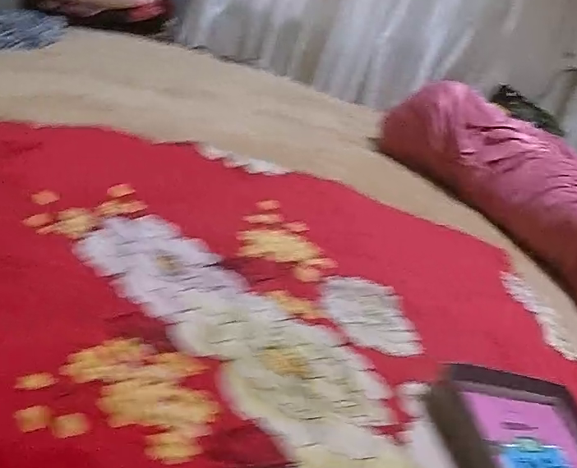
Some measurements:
Input: Seen from the camera, which is farther off, the surface at 393,232 or the surface at 513,30?
Output: the surface at 513,30
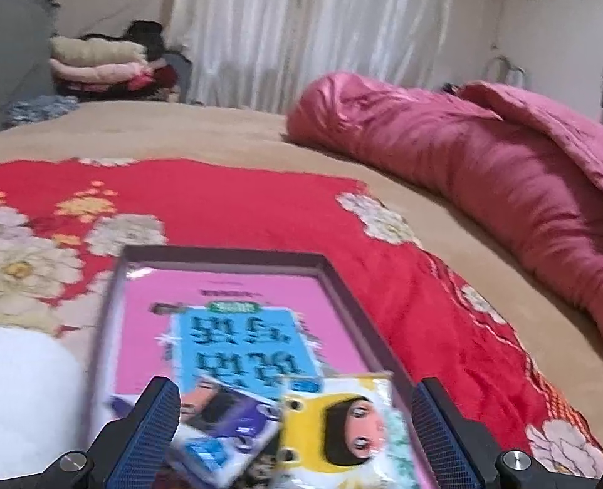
Input: Seen from the camera, which is farther off, the surface at 174,481 or the surface at 558,483?
Output: the surface at 174,481
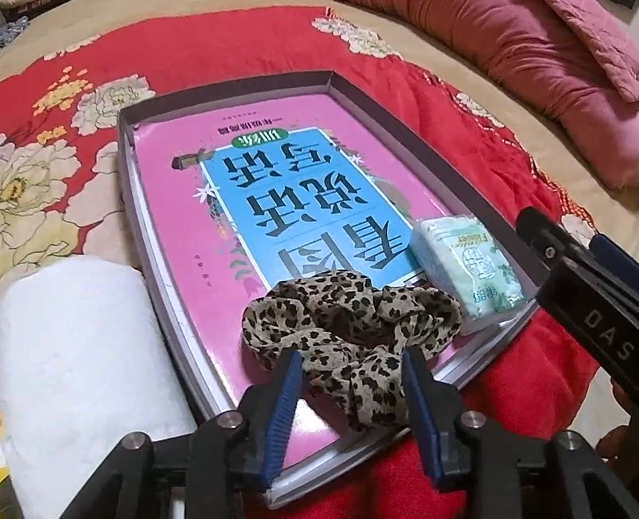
Input: Seen from the camera, which is farther off, the surface at 230,137 or the surface at 330,27?
Output: the surface at 330,27
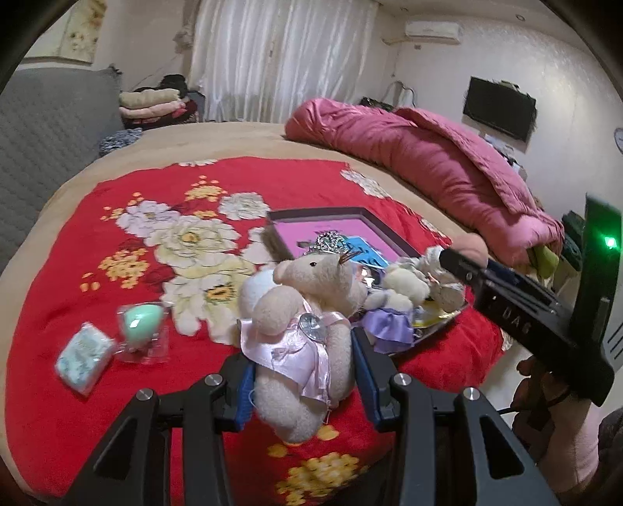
Input: Seen from the camera, which is farther off, the surface at 179,184 or the surface at 247,151?
Output: the surface at 247,151
